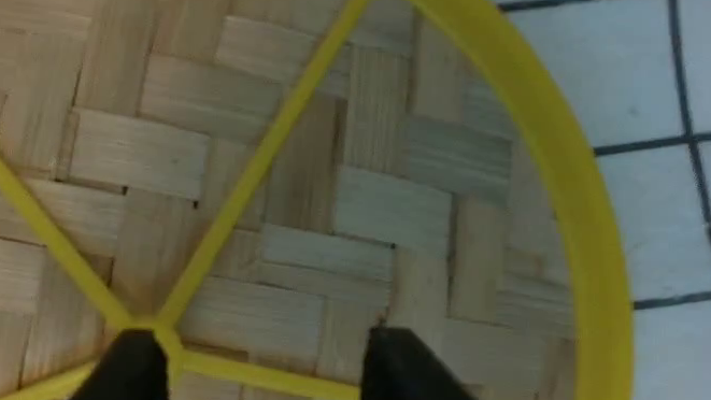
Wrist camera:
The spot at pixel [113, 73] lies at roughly 193 mm from the camera.
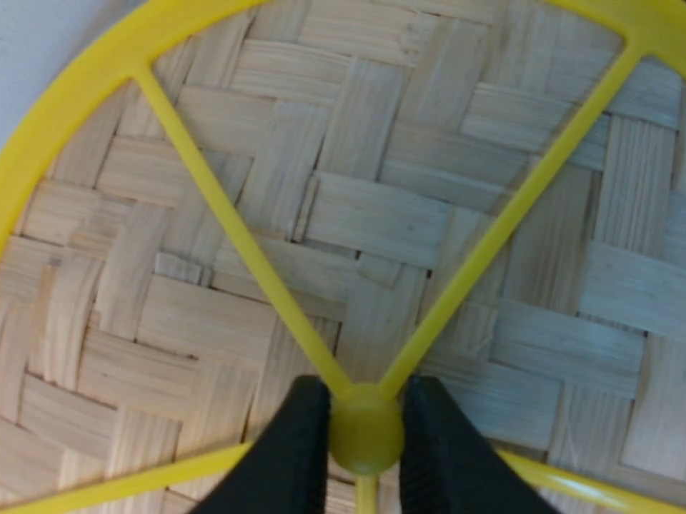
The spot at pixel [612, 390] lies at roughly 120 mm from the camera.
